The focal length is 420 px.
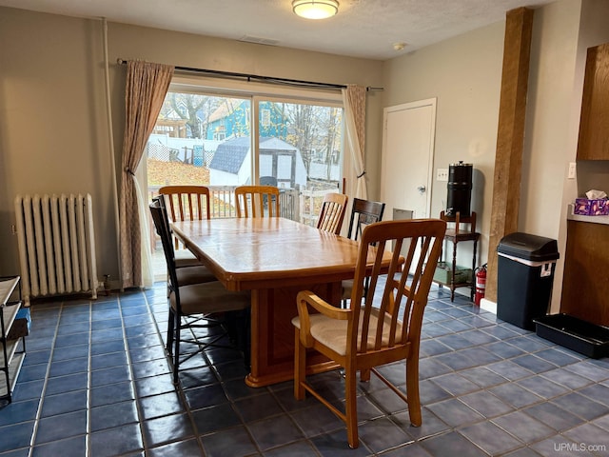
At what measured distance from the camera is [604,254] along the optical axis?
3111mm

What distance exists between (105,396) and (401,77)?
4.37 meters

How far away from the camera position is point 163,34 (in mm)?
3990

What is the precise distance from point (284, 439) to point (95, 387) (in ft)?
3.75

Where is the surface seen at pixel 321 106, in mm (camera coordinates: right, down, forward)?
(200, -1471, 5000)

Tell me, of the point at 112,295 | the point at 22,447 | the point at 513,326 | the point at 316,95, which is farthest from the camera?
the point at 316,95

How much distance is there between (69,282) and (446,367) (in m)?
3.21

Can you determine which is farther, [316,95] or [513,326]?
[316,95]

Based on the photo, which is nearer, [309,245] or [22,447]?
[22,447]

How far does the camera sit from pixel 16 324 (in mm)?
2609

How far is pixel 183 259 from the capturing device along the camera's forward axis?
323cm

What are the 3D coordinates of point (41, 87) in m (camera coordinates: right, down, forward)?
(-2.29, -1.23, 3.62)

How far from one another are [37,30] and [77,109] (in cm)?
68

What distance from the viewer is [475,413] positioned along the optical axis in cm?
210

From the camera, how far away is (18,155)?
11.8ft

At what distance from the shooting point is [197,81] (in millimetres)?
4176

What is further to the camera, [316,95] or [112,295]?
[316,95]

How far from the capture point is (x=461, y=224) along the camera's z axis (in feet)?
13.4

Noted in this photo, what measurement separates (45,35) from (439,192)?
3.97 m

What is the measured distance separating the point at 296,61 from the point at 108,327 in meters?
3.32

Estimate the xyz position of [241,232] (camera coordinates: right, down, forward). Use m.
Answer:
(-0.46, 0.03, 3.00)

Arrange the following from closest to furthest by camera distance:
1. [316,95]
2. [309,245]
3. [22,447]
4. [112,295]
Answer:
[22,447]
[309,245]
[112,295]
[316,95]

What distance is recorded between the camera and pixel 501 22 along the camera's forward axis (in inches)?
143
